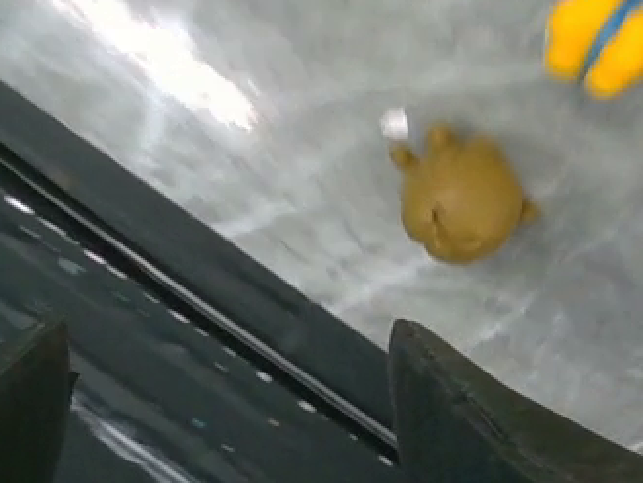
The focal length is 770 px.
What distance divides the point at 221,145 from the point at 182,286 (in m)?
0.061

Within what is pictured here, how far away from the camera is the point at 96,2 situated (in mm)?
281

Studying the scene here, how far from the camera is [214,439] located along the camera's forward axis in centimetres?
31.7

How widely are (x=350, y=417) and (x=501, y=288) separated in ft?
0.262

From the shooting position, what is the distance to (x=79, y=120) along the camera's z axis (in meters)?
0.293

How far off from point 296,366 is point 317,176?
7.8 cm

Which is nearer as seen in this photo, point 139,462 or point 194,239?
point 194,239

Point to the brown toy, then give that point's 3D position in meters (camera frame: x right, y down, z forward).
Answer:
(462,196), at (0.041, -0.013, 0.229)

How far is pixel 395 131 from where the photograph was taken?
27.4 centimetres

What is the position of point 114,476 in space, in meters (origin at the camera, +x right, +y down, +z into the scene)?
(-0.090, 0.102, 0.327)

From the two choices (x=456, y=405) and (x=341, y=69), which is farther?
(x=341, y=69)

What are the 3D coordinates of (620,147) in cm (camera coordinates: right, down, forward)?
(9.9, -3.1, 26.3)

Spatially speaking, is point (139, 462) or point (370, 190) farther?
point (139, 462)

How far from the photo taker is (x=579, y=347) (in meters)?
0.283

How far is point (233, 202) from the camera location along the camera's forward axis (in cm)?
29.2

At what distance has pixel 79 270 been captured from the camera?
309 millimetres

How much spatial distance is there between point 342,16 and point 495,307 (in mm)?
117

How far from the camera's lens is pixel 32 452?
0.121 metres
